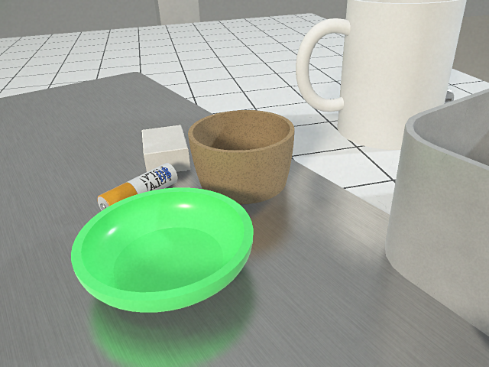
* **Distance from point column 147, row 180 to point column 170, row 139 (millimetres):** 50
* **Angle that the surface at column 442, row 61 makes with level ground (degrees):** 90
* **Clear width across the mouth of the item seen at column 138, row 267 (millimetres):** 74
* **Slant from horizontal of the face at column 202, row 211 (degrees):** 53
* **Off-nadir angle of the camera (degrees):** 59
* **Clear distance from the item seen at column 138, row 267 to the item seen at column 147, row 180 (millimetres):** 18
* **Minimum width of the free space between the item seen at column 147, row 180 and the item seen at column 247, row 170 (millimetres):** 13
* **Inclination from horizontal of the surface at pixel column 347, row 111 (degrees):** 89
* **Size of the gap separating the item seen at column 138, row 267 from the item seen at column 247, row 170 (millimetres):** 17
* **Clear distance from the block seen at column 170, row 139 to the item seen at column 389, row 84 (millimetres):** 92
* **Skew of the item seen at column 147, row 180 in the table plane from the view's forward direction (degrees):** 42
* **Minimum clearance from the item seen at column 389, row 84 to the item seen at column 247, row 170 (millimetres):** 48
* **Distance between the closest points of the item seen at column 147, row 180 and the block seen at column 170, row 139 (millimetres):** 7
